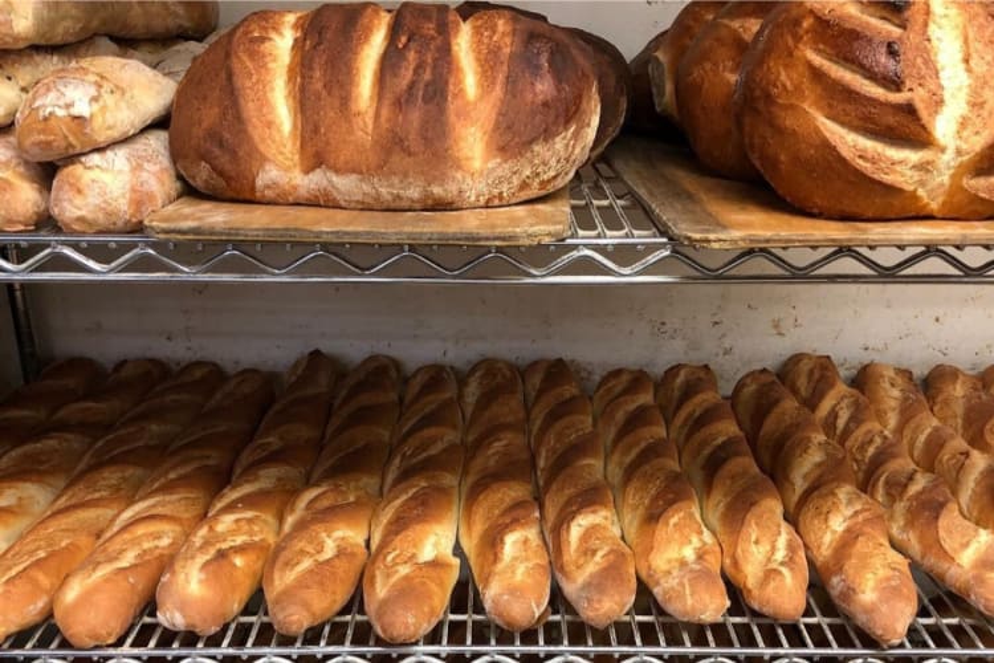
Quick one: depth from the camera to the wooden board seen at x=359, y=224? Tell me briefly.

Approximately 98.4 centimeters.

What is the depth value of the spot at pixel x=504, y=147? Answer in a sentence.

It's roughly 101.3 centimeters from the lens.

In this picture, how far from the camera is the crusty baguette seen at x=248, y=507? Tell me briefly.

Roughly 116.1 centimeters from the viewpoint.

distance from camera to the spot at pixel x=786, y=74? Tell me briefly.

101.9 centimeters.

